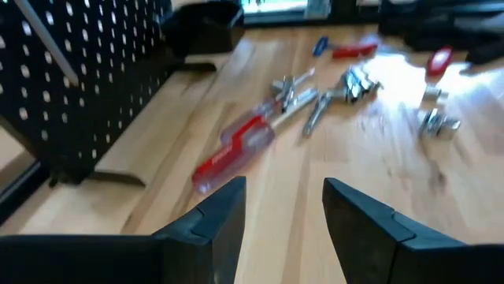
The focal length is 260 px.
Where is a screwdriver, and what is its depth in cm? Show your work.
Location: (253, 138)
Edges: (243, 125), (263, 148)
Apparent span = √((263 − 243)² + (148 − 125)²) = 30 px
Actual span ≈ 3.6 cm
Distance = focal length × actual span / apparent span = 260 × 3.6 / 30 = 31.2 cm
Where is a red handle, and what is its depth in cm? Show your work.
Location: (439, 60)
Edges: (433, 55), (446, 68)
Apparent span = √((446 − 433)² + (68 − 55)²) = 18 px
Actual span ≈ 2.8 cm
Distance = focal length × actual span / apparent span = 260 × 2.8 / 18 = 40.4 cm
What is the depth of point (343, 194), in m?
0.08
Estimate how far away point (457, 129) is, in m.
0.29
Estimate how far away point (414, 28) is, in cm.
43.2
